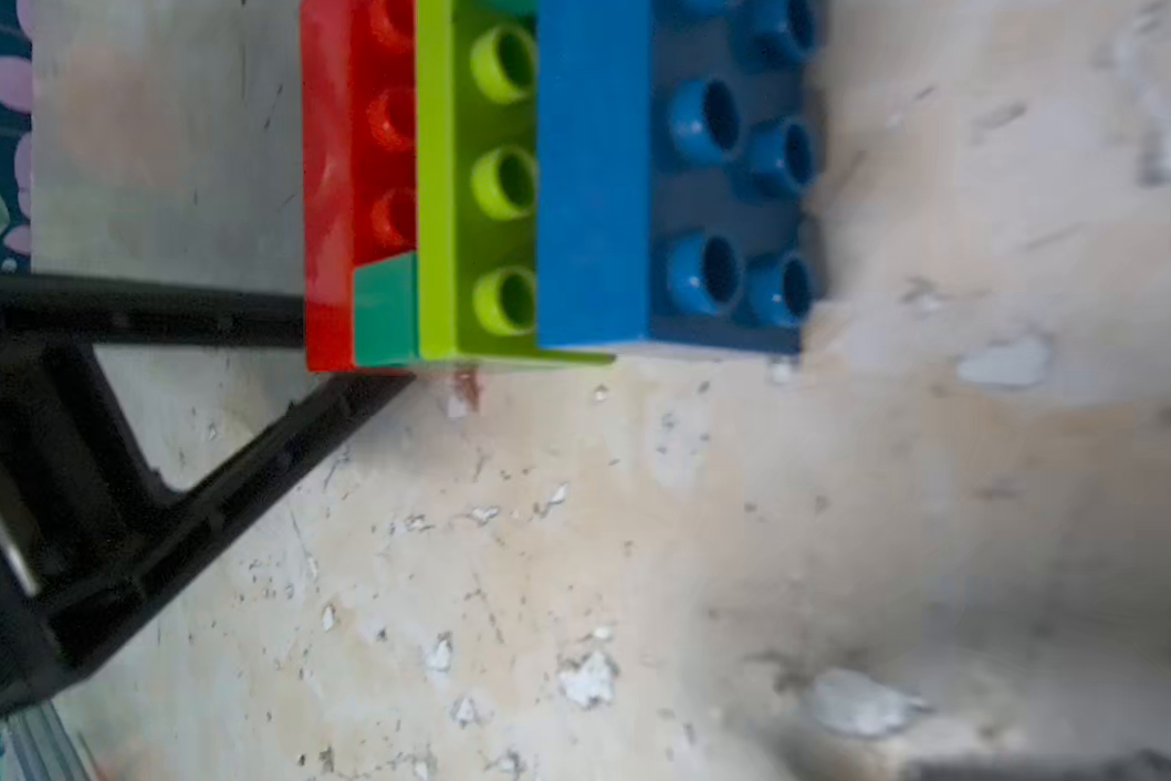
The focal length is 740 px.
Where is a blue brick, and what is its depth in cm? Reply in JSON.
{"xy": [678, 33], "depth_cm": 8.0}
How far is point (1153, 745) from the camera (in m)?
0.076
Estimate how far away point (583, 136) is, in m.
0.083
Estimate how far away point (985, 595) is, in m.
0.087
